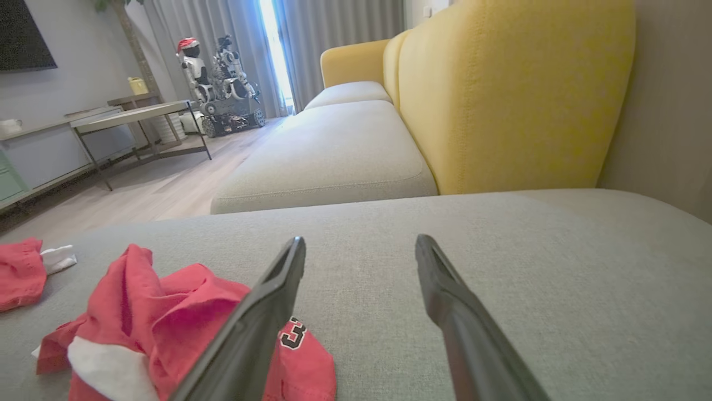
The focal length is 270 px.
Query: Depth to the surface at (337, 272), please. (in millimetres)
Result: 294 millimeters.
Query: Kindly provide the distance between the surface at (337, 272) and the surface at (554, 301). (in millimetres)
Result: 202 millimeters.
Query: Let me know the depth of the surface at (116, 92). (in millimetres)
Result: 2626 millimeters.
Query: At what distance from the camera does the surface at (475, 241) appear, in millimetres?
Result: 314 millimeters.
Query: What is the direct line distance between the surface at (619, 162) and the surface at (633, 131), in millimetres?
Result: 60 millimeters.
Query: Quick one: depth of the surface at (433, 35), in millimetres?
Result: 663 millimeters.
Query: Quick check: how far is the surface at (116, 92) from the surface at (433, 35), in millimetres?
Result: 3346 millimeters.
Query: From the viewpoint of this shot, is the surface at (554, 301) under 160 millimeters away?
Result: No.
